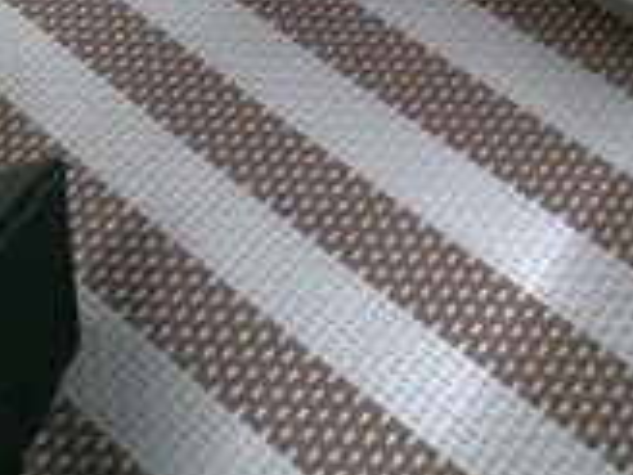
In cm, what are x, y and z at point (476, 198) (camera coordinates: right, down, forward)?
(2.1, -0.5, 11.0)

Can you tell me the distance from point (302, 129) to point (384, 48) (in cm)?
1.8

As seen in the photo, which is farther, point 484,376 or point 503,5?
point 503,5

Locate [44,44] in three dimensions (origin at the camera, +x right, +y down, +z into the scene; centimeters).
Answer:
(-3.9, -2.8, 11.9)

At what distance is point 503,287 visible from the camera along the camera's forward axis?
4.12 inches

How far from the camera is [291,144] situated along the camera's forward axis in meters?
0.112

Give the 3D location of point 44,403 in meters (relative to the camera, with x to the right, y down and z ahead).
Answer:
(-0.027, 0.016, 0.083)

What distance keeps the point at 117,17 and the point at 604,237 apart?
75 mm

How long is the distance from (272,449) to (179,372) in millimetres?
14

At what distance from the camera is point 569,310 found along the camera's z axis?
0.103 meters

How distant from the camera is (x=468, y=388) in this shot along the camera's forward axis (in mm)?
100

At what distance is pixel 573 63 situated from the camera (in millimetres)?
118

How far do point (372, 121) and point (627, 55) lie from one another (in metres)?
0.039

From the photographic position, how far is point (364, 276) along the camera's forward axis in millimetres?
105

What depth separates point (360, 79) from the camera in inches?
4.60

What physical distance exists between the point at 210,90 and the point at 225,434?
4.7cm

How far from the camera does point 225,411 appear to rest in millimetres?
98

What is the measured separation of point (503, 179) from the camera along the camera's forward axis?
0.111m

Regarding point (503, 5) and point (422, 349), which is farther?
point (503, 5)
